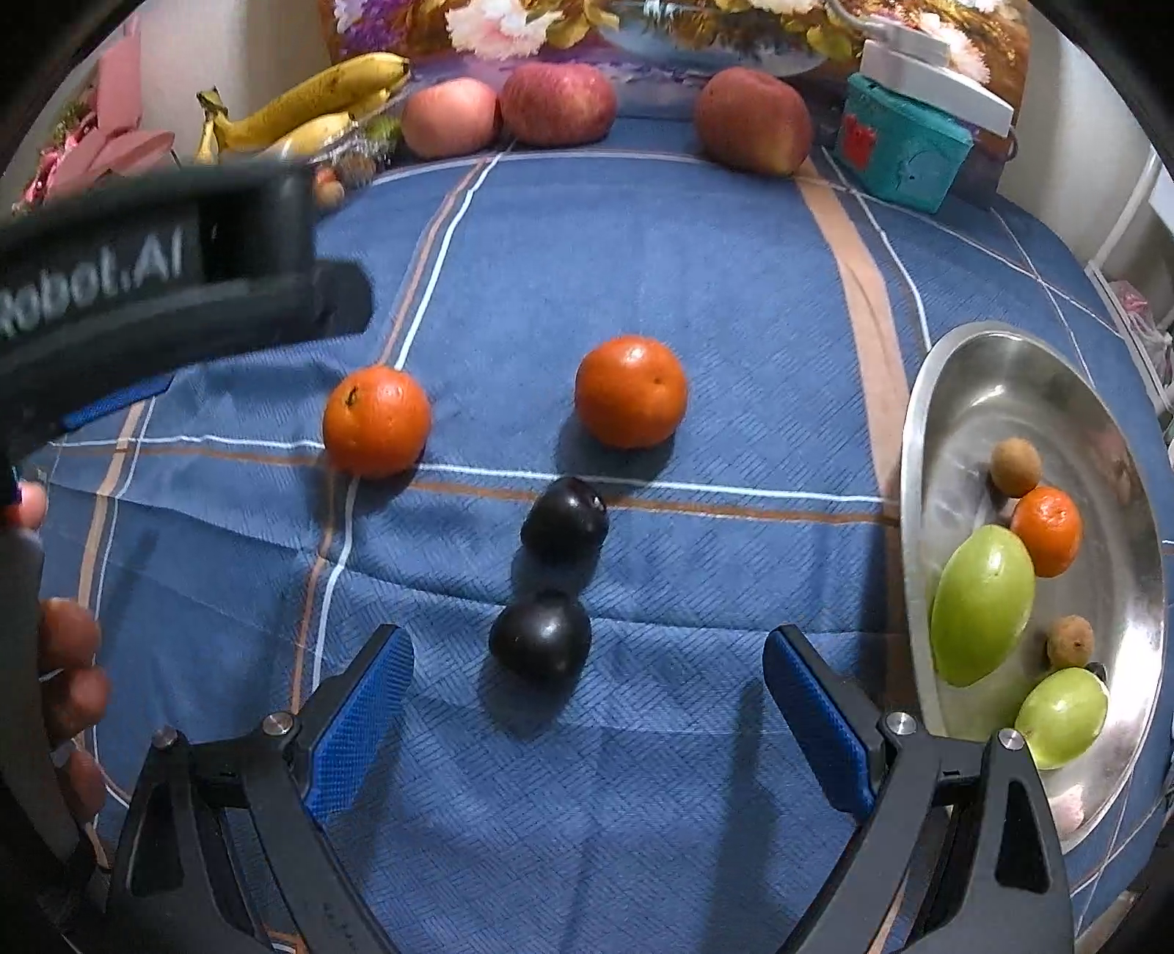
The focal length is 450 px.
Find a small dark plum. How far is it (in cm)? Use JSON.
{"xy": [540, 637], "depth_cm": 11.4}
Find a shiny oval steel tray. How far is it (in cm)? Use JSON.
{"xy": [963, 419], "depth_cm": 14.2}
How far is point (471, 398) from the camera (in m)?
0.164
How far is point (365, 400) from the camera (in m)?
0.132
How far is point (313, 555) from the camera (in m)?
0.146
